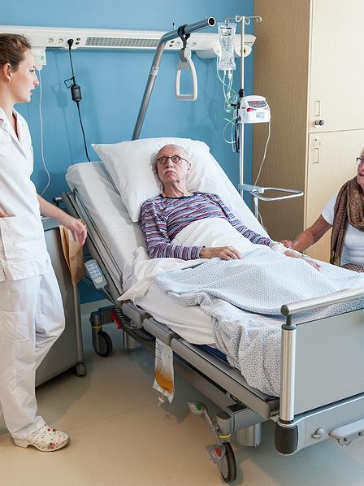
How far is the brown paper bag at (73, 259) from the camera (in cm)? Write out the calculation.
Edges: (63, 226), (74, 284)
Actual span ≈ 27.1 cm
Apparent span = sqrt((74 - 63)^2 + (284 - 226)^2) = 59 px
Focal length ≈ 610 px
Distance from the camera = focal length * actual span / apparent span = 610 * 27.1 / 59 = 280.2 cm
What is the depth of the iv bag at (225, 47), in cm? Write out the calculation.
Edges: (227, 21), (227, 72)
Actual span ≈ 26.3 cm
Apparent span = 72 - 21 = 51 px
Distance from the camera = focal length * actual span / apparent span = 610 * 26.3 / 51 = 314.6 cm
